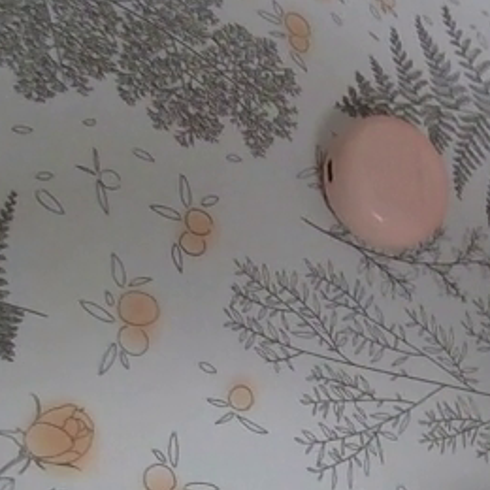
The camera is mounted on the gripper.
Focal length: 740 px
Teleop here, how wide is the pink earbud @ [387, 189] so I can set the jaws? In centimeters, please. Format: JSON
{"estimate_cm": 4.9}
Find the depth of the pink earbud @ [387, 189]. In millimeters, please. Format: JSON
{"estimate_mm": 257}
